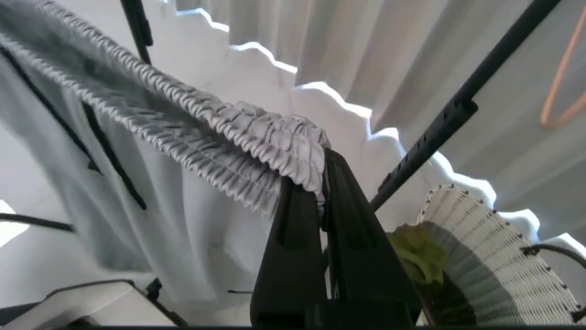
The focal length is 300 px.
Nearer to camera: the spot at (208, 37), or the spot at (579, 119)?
spot at (579, 119)
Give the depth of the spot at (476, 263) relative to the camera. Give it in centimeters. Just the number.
76.0
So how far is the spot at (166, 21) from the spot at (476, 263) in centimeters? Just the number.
170.1
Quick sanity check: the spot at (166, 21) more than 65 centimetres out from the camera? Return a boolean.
True
